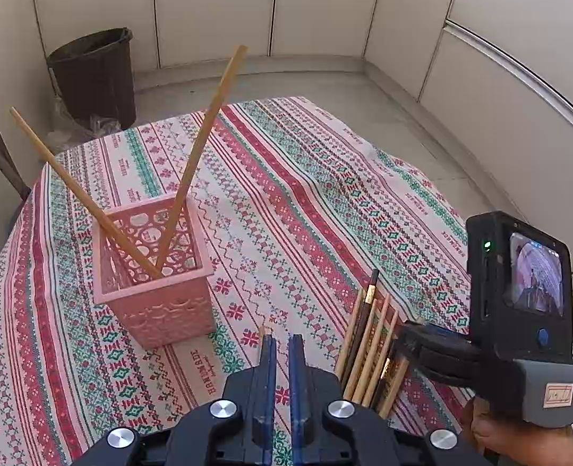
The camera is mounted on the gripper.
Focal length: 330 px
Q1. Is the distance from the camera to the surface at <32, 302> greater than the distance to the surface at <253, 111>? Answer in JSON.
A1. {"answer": false}

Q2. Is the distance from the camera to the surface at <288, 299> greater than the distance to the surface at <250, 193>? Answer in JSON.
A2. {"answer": false}

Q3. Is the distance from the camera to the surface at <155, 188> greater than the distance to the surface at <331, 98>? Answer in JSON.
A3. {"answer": false}

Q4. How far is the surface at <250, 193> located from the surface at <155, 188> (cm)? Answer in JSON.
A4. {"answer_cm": 11.3}

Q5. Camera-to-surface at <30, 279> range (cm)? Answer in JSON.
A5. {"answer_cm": 27.4}

